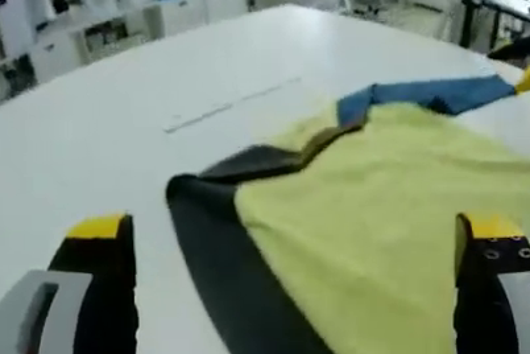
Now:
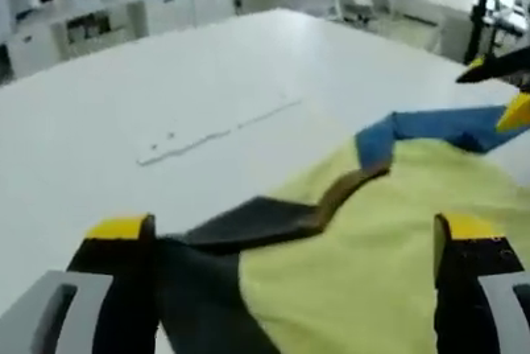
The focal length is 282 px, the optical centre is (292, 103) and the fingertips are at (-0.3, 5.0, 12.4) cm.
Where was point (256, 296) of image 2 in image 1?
[247, 210]
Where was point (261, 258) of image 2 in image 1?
[254, 185]
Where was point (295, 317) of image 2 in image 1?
[277, 225]
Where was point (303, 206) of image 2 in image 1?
[290, 152]
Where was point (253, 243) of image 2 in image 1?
[248, 176]
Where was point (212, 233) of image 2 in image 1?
[218, 170]
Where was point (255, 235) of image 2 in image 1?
[250, 170]
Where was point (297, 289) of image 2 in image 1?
[278, 206]
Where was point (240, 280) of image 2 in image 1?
[236, 200]
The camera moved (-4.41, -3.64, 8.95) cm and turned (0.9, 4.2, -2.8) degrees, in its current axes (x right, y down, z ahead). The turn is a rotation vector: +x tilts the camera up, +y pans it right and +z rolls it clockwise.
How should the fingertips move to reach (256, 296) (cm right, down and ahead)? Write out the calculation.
Match in image 1: (247, 210)
Lens distortion: too large to triangulate
Depth by eye ≈ 17.9 cm
Right of the camera ≈ -2.8 cm
Down from the camera ≈ 14.8 cm
From the fingertips = (right, down, depth) - fingertips = (-2.8, 14.8, 17.9) - (-0.3, 5.0, 12.4) = (-2.5, 9.8, 5.5) cm
Between the fingers? no
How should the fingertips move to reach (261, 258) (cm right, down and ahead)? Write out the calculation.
Match in image 1: (254, 185)
Lens distortion: too large to triangulate
Depth by eye ≈ 21.6 cm
Right of the camera ≈ -2.7 cm
Down from the camera ≈ 13.3 cm
From the fingertips = (right, down, depth) - fingertips = (-2.7, 13.3, 21.6) - (-0.3, 5.0, 12.4) = (-2.4, 8.3, 9.2) cm
Between the fingers? no
